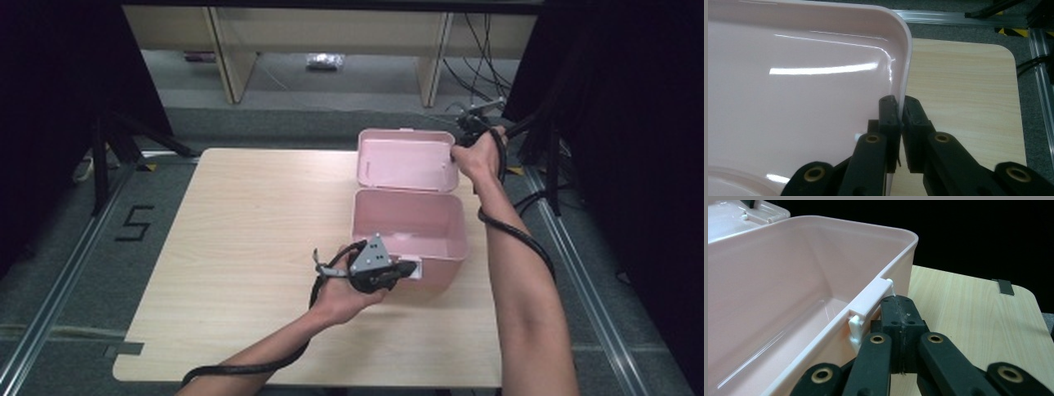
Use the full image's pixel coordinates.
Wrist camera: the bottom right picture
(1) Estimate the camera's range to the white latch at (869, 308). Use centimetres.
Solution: 7.7 cm.
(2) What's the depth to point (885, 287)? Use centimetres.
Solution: 8.9 cm.
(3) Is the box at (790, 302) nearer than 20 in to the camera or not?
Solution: Yes.
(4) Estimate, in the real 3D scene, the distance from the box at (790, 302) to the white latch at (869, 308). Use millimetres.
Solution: 201 mm.
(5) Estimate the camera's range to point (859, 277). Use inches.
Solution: 9.4 in.
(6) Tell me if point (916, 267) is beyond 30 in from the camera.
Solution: No.
